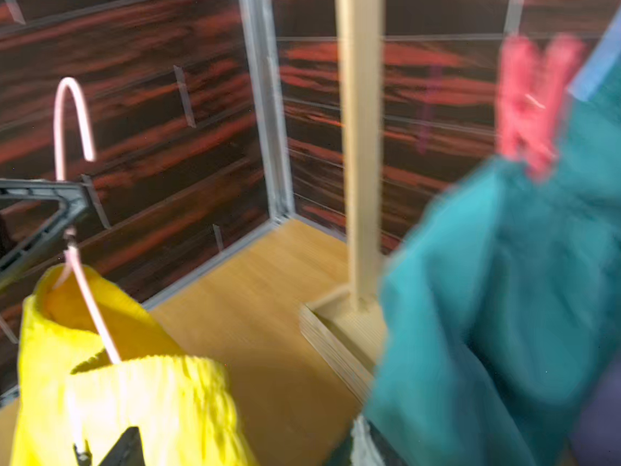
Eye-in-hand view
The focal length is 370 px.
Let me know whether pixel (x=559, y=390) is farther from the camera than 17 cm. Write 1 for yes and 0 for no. 1
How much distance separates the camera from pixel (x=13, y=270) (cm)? 19 cm.
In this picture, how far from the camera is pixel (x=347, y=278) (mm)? 739 mm.
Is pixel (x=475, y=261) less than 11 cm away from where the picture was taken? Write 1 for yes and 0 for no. 0
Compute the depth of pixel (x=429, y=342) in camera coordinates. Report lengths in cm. 18 cm.
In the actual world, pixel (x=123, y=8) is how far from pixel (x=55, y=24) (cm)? 11 cm.
